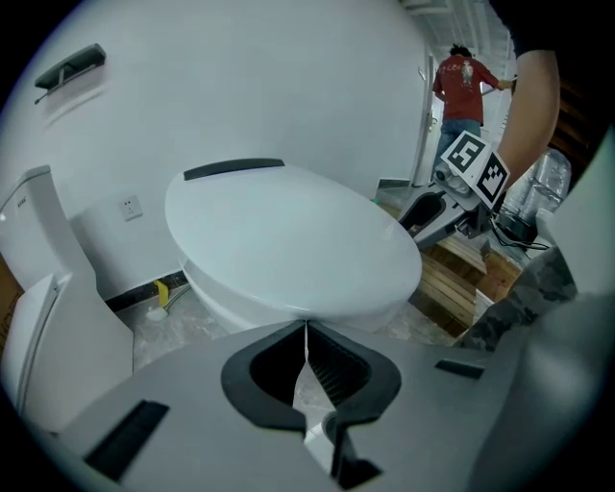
Query: Where in the image can you see any lid?
Result: (287, 239)
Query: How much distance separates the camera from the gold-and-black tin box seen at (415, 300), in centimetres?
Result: This image doesn't seem to have a gold-and-black tin box in it.
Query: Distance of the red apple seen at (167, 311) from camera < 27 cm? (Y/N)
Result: I can't tell, because I don't see any red apple.
